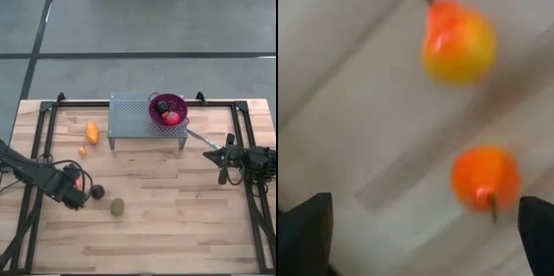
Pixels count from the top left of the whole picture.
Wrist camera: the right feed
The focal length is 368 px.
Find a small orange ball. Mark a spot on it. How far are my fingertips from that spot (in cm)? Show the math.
Where the fingertips would meet: at (427, 210), depth ≈ 11.0 cm
Small orange ball: at (485, 179), depth ≈ 15.5 cm
Forward = object depth - fingertip depth = 15.5 - 11.0 = 4.5 cm
Right of the fingertips ≈ 2.9 cm
Down from the fingertips ≈ -0.5 cm
Straight-line distance = √(forward² + right² + down²) = √(4.5² + 2.9² + (-0.5)²) = 5.4 cm
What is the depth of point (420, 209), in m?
0.194
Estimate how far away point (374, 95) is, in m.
0.184
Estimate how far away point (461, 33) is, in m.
0.143
